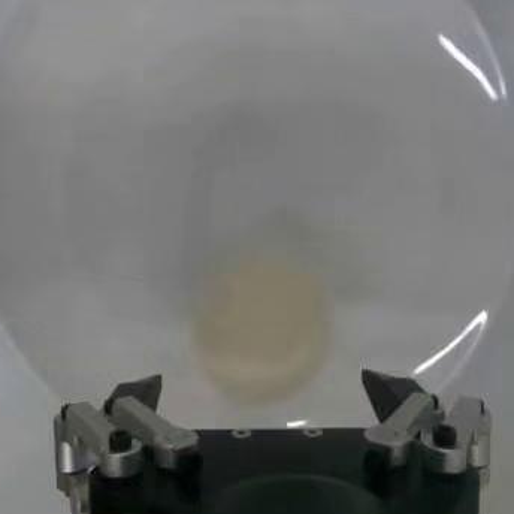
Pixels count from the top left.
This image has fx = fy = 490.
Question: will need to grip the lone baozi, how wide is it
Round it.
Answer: 8 cm

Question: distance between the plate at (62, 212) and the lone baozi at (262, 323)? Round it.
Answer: 13 cm

